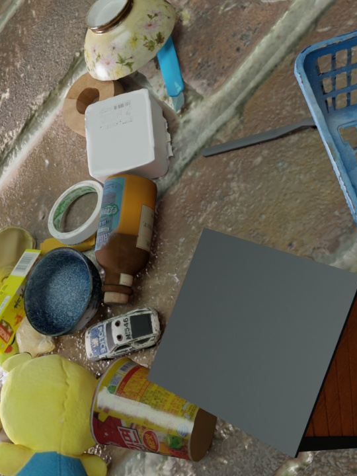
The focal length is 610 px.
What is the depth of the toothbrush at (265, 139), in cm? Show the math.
Edge pixels: (202, 155), (314, 122)
Real span across the line of sight ≈ 13.5 cm
Apparent span = sqrt((314 - 202)^2 + (155 - 122)^2) = 117 px
Depth = focal length * real span / apparent span = 610 * 13.5 / 117 = 70.4 cm
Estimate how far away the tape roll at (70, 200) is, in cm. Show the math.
Edge pixels: (75, 183), (74, 244)
Real span across the line of sight ≈ 8.3 cm
Apparent span = sqrt((75 - 74)^2 + (244 - 183)^2) = 61 px
Depth = focal length * real span / apparent span = 610 * 8.3 / 61 = 83.0 cm
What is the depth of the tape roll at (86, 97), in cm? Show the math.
Edge pixels: (117, 81), (72, 130)
Real span across the line of sight ≈ 9.6 cm
Apparent span = sqrt((117 - 72)^2 + (130 - 81)^2) = 67 px
Depth = focal length * real span / apparent span = 610 * 9.6 / 67 = 87.4 cm
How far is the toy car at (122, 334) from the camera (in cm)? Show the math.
Edge pixels: (85, 346), (160, 323)
Real span across the line of sight ≈ 9.6 cm
Apparent span = sqrt((160 - 85)^2 + (346 - 323)^2) = 78 px
Depth = focal length * real span / apparent span = 610 * 9.6 / 78 = 75.1 cm
